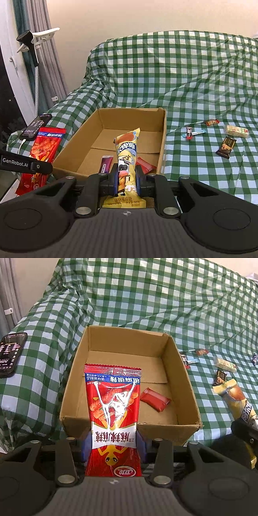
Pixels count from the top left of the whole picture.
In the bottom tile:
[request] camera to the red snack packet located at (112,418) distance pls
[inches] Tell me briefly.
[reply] Roughly 5.8 inches from the viewpoint.
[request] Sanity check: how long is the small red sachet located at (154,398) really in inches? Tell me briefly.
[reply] About 3.1 inches.
